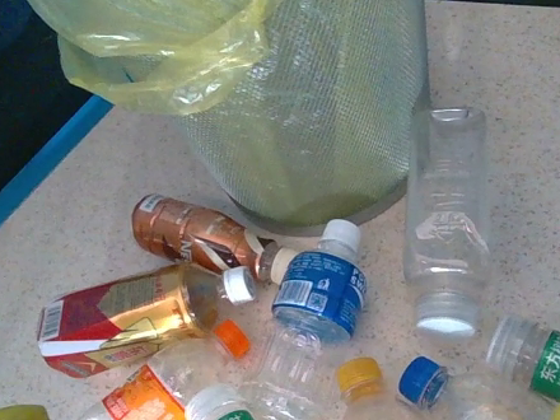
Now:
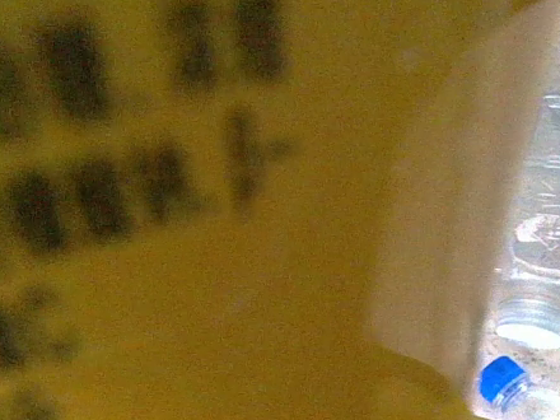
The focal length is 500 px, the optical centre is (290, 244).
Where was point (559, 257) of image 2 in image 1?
[456, 249]
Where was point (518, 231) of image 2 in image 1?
[417, 229]
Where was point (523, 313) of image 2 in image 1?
[435, 306]
